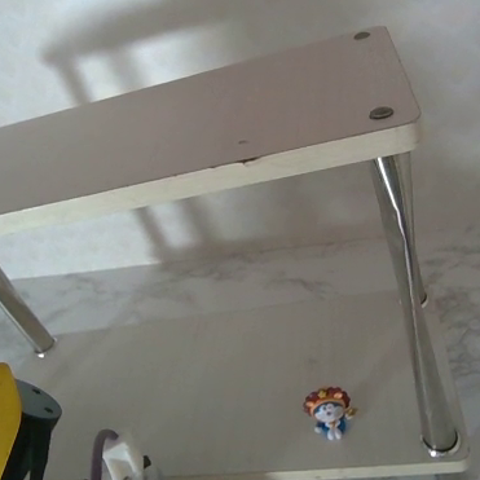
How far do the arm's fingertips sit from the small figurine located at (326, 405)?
approx 354 millimeters

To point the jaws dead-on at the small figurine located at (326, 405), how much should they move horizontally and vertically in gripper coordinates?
right 47 millimeters; down 258 millimeters

